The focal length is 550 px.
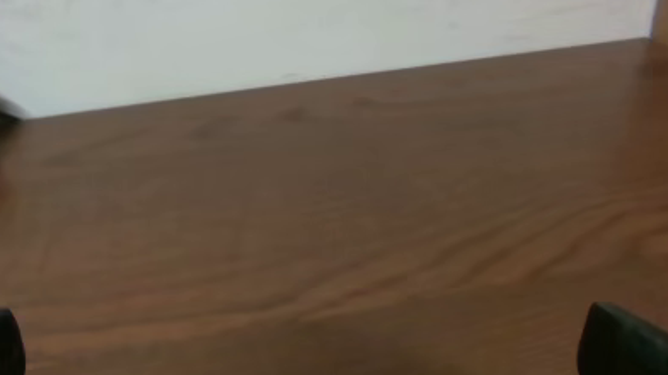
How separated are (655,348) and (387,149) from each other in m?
0.406

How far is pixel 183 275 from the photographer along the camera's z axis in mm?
355

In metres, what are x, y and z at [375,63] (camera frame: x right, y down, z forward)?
(0.046, -0.140, 0.626)

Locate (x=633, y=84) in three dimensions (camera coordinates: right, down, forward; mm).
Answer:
(298, -104, 569)

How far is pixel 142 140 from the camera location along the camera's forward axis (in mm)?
511

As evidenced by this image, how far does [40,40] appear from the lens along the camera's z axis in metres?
0.526

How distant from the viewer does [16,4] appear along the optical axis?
19.85 inches

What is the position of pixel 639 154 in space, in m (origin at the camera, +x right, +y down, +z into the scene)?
(0.244, -0.027, 0.459)

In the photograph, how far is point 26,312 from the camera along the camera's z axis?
1.087 ft

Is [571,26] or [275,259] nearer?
[275,259]

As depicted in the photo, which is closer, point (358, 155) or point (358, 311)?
point (358, 311)

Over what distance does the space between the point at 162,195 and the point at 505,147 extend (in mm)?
286

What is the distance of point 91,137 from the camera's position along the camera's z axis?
0.522m

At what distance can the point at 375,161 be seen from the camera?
1.525 ft

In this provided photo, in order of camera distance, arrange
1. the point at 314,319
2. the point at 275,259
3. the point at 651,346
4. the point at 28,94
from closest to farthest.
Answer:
the point at 651,346
the point at 314,319
the point at 275,259
the point at 28,94

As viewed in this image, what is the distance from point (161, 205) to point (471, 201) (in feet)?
0.767

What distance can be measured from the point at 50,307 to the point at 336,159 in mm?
244

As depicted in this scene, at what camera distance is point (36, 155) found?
1.632ft

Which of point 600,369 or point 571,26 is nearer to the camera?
point 600,369

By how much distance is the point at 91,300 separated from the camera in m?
0.338

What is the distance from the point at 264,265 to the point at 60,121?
0.330 meters

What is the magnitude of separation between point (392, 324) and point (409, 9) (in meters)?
0.397

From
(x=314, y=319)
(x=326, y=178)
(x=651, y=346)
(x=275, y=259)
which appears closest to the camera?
(x=651, y=346)
